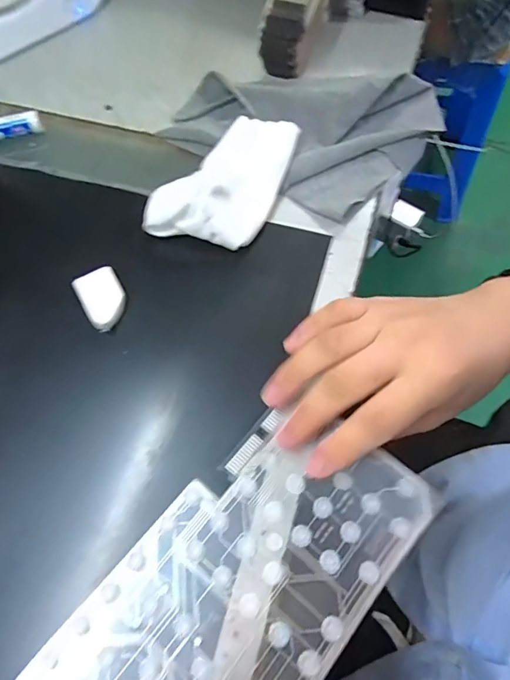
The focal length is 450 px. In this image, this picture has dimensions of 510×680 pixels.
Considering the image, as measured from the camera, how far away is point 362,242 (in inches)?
12.92

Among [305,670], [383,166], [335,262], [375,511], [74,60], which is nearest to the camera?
[305,670]

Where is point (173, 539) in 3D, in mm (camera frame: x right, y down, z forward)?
(-44, 107, 242)

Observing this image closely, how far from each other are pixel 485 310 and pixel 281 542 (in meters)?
0.18

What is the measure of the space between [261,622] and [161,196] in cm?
26.7

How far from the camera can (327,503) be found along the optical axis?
0.818 ft

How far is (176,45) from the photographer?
425 millimetres

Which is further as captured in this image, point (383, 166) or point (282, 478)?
point (383, 166)

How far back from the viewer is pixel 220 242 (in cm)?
31.6

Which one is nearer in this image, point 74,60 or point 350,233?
point 350,233

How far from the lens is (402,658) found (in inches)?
13.20

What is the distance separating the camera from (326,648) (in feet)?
0.73

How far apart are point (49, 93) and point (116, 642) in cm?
43.5

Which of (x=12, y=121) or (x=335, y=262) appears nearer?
(x=335, y=262)

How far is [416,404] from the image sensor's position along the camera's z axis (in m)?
0.22

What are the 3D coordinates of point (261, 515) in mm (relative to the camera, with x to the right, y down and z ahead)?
(4, 96, 247)

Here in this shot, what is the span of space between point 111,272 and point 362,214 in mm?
186

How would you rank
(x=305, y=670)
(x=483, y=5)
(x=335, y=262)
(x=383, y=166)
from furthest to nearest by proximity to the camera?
(x=483, y=5) > (x=383, y=166) > (x=335, y=262) > (x=305, y=670)

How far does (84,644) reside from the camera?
0.731 feet

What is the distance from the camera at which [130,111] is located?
39.3 centimetres

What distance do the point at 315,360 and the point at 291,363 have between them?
1.4cm

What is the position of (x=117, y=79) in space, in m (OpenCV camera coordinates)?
(-0.125, -0.238, 0.414)

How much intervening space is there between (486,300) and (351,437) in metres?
0.13
